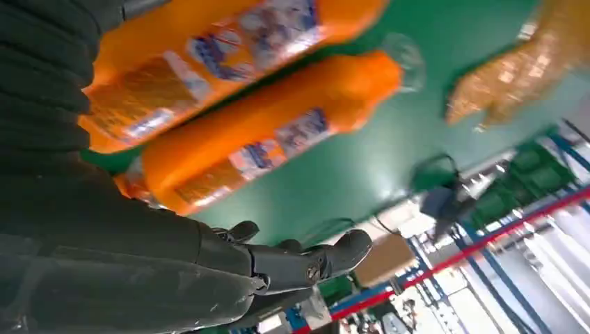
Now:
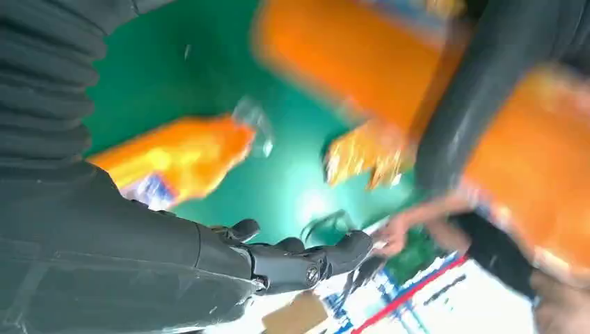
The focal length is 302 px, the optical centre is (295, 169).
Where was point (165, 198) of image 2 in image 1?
[321, 132]
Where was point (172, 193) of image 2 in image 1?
[328, 127]
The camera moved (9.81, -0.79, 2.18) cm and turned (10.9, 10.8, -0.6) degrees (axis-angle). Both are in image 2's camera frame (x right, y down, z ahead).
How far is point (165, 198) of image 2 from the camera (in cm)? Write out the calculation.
In image 1: (321, 132)
Lens distortion: small
With the camera's turn undone = (321, 132) rotated by (-10.9, -10.8, 0.6) degrees = (264, 190)
Disparity in x = 264 − 165 = 99 px
Pixels from centre = 264 − 295 = -31 px
Depth = (focal length × move right − pixels from centre × move ahead) ÷ disparity = (302 × 9.81 − (-31) × 2.18) ÷ 99 = (2962.62 − (-67.58)) ÷ 99 = 3030.2 ÷ 99 = 30.6 cm
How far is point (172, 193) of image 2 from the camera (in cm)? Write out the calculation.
In image 1: (328, 127)
Lens distortion: small
With the camera's turn undone = (328, 127) rotated by (-10.9, -10.8, 0.6) degrees = (271, 185)
Disparity in x = 271 − 172 = 99 px
Pixels from centre = 271 − 295 = -24 px
Depth = (focal length × move right − pixels from centre × move ahead) ÷ disparity = (302 × 9.81 − (-24) × 2.18) ÷ 99 = (2962.62 − (-52.32)) ÷ 99 = 3014.94 ÷ 99 = 30.5 cm
